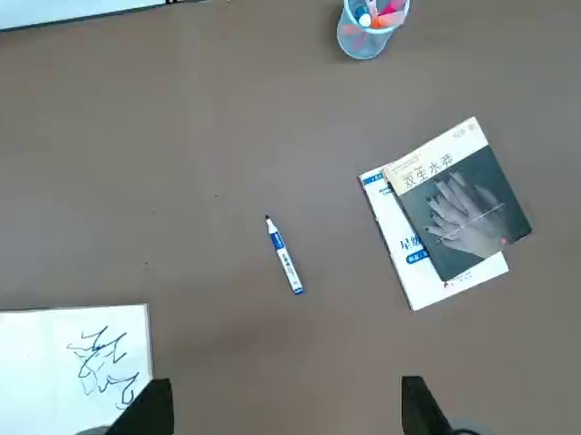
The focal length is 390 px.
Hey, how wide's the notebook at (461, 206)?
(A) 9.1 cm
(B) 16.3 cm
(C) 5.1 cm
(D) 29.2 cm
B

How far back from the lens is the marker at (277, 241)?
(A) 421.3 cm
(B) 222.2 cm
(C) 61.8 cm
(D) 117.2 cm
C

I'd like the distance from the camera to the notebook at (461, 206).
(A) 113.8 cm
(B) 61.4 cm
B

